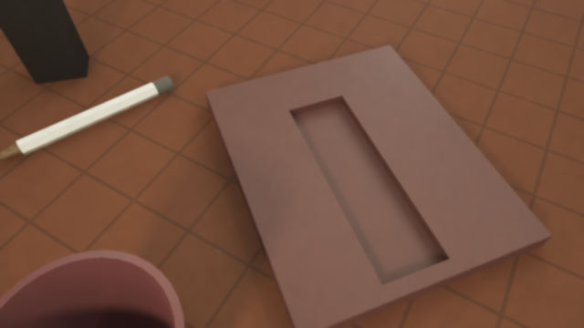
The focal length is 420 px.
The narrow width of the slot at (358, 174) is 4.0 cm.
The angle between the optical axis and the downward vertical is 37 deg.
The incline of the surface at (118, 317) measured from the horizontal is 82 deg.
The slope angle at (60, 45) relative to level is 90 deg.
